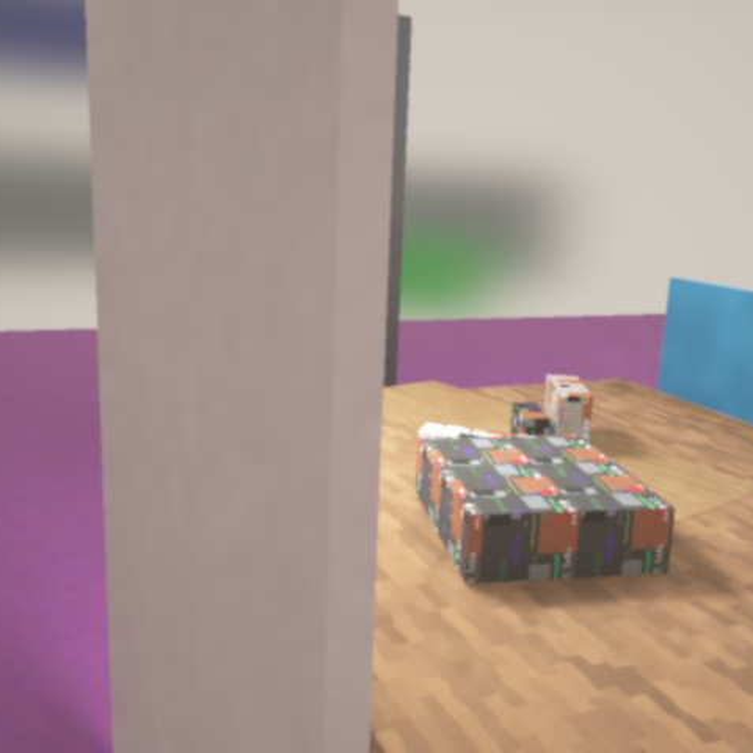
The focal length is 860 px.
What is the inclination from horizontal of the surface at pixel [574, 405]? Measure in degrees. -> 90
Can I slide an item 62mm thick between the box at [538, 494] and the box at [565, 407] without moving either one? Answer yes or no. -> yes
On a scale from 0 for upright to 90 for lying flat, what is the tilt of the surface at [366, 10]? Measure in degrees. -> 0
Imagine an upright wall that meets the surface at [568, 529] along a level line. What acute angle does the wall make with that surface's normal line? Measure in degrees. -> 90
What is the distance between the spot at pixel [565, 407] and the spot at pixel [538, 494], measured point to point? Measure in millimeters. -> 331
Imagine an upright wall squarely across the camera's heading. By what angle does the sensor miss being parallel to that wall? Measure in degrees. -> 13
